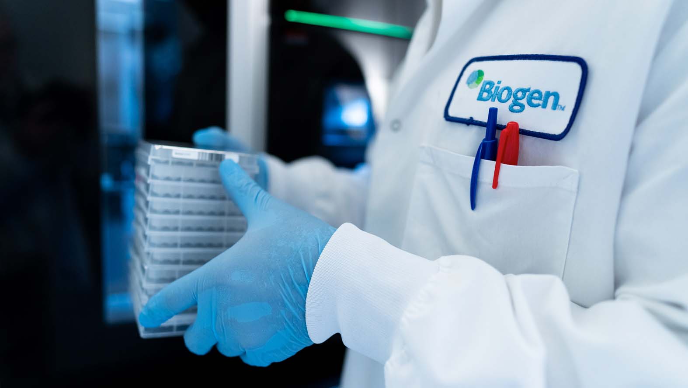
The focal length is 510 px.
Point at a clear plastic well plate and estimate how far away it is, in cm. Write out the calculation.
Position in the image: (187, 162)
Opposite edges: (136, 158), (257, 165)
Size in pixels = sqrt((257 - 136)**2 + (165 - 158)**2) = 121 px
True size ~ 9.4 cm
Distance from the camera = focal length * true size / size in pixels = 510 * 9.4 / 121 = 39.6 cm
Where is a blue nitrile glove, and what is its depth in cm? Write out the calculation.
Position in the image: (250, 281)
Opposite edges: (205, 353), (290, 206)
Size in pixels = sqrt((290 - 205)**2 + (353 - 206)**2) = 170 px
True size ~ 12.3 cm
Distance from the camera = focal length * true size / size in pixels = 510 * 12.3 / 170 = 36.9 cm
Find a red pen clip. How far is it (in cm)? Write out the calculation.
Position in the image: (506, 149)
Opposite edges: (495, 188), (515, 121)
Size in pixels = sqrt((515 - 495)**2 + (188 - 121)**2) = 70 px
True size ~ 4.5 cm
Distance from the camera = focal length * true size / size in pixels = 510 * 4.5 / 70 = 32.8 cm
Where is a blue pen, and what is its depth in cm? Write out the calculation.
Position in the image: (484, 151)
Opposite edges: (470, 209), (496, 108)
Size in pixels = sqrt((496 - 470)**2 + (209 - 108)**2) = 104 px
True size ~ 6.9 cm
Distance from the camera = focal length * true size / size in pixels = 510 * 6.9 / 104 = 33.8 cm
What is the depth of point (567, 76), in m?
0.31
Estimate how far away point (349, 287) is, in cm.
32.5
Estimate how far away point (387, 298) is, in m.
0.31
